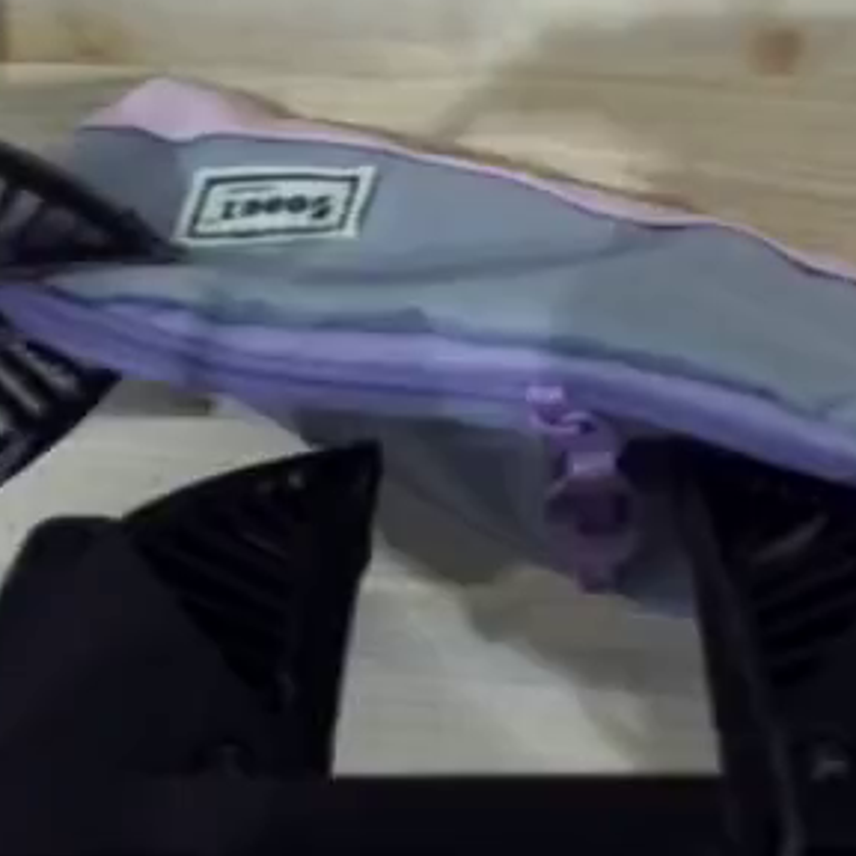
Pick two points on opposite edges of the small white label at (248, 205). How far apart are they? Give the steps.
Actual size: about 3.7 cm
Edge pixels: (185, 205), (367, 205)
Apparent size = 367 - 185 = 182 px
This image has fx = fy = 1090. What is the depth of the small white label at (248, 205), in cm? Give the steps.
Distance from the camera = focal length * actual size / apparent size = 1090 * 3.7 / 182 = 22.2 cm
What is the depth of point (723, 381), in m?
0.193
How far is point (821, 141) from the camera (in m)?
0.260
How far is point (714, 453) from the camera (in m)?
0.190
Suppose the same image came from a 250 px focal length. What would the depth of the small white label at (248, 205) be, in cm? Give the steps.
Distance from the camera = focal length * actual size / apparent size = 250 * 3.7 / 182 = 5.1 cm
